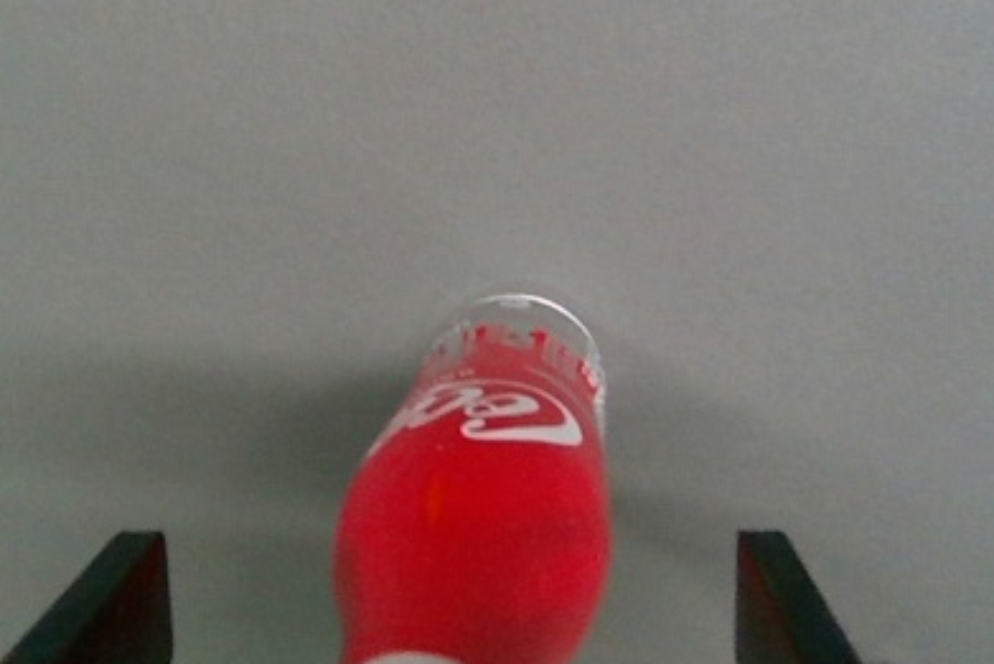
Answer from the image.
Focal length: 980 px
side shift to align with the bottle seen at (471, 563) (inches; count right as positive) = +0.2
